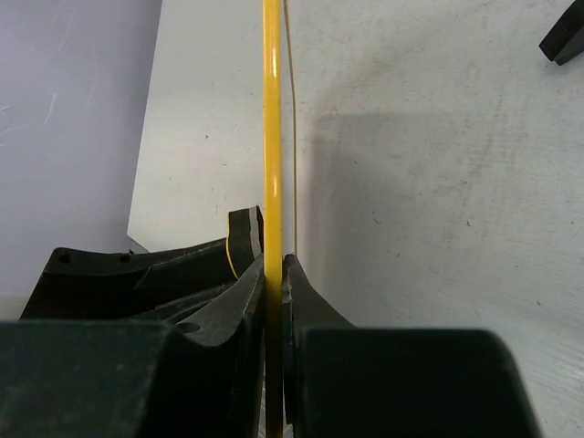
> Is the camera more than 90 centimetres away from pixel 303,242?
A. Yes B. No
B.
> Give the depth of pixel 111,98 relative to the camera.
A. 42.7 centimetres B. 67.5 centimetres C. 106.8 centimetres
B.
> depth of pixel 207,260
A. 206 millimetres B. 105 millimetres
A.
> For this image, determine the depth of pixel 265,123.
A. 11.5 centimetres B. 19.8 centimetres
A.
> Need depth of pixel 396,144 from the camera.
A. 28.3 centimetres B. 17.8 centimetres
A.
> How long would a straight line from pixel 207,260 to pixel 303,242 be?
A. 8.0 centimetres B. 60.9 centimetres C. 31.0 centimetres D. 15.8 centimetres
D.
